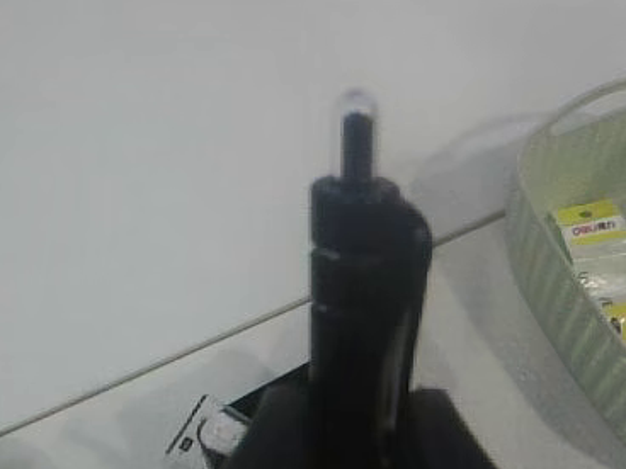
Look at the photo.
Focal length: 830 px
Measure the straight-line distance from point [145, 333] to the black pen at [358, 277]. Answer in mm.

403 mm.

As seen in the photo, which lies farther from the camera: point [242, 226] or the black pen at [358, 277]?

Point [242, 226].

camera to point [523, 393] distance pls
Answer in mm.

471 mm.

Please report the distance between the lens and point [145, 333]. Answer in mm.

489 mm.

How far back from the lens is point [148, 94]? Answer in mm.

583 mm.

